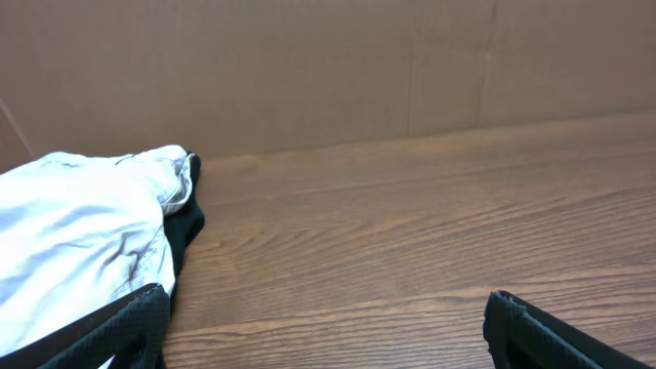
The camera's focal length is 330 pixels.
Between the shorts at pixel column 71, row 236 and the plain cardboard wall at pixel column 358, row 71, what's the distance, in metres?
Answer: 0.462
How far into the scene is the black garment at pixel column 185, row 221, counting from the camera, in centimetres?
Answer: 39.7
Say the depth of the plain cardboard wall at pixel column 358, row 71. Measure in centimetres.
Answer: 57.0
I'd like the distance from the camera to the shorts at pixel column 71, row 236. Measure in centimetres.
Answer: 29.0
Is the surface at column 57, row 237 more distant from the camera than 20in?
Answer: no
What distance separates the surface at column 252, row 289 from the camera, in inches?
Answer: 13.0
